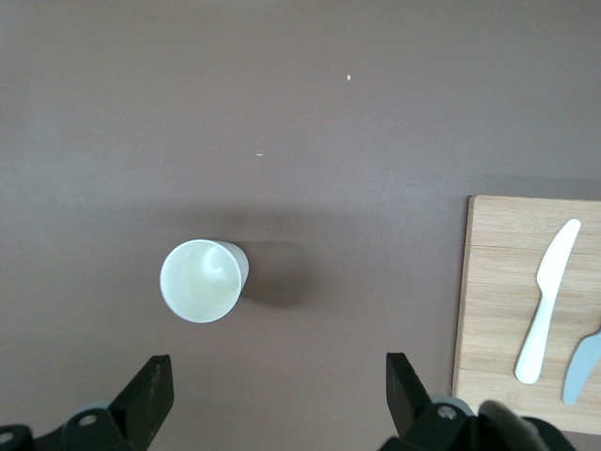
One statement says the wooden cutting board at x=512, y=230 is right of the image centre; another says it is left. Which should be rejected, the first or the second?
the second

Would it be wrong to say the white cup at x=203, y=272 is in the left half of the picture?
no

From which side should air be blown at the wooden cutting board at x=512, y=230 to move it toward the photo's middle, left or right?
right

